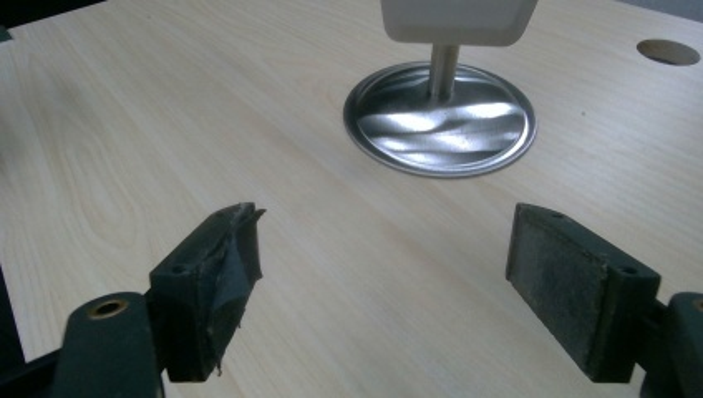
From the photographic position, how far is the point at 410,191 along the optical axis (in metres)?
0.234

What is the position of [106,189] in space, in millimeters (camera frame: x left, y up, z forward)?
(171, 6, 250)

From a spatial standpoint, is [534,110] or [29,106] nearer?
[534,110]

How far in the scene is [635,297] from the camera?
64mm

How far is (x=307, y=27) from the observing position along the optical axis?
15.14 inches

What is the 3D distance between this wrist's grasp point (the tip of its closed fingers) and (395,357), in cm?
9.0

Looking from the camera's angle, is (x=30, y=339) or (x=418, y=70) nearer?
(x=30, y=339)

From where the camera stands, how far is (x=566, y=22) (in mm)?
366

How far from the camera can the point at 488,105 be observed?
271 mm

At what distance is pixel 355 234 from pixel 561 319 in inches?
5.60

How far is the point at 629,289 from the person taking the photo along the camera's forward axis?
0.064 m

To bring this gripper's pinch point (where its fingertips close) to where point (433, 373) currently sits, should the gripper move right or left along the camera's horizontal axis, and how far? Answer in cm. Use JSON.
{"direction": "right", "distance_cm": 2.9}

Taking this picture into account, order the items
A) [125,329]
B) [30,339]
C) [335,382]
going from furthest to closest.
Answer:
[30,339]
[335,382]
[125,329]

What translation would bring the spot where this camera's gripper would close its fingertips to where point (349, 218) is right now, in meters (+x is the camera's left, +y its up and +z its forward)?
(0.010, -0.005, 0.110)

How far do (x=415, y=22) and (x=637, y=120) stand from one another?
20.9 cm

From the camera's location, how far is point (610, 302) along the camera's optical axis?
6.6cm

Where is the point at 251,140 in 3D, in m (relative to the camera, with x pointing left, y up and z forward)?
(0.076, 0.045, 0.274)

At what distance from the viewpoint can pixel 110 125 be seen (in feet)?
0.972

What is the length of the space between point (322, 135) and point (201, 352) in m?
0.220

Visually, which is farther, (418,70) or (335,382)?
(418,70)

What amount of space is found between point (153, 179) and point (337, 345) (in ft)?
0.577

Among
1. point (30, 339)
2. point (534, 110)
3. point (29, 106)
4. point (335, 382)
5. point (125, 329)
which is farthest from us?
point (29, 106)

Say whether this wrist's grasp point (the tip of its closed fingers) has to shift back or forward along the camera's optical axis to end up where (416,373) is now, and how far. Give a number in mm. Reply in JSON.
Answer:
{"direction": "forward", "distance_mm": 53}

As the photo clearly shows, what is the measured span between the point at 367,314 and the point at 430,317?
32mm

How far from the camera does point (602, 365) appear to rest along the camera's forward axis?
69mm

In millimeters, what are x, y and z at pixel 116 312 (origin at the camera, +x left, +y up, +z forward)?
(39, -19, 60)
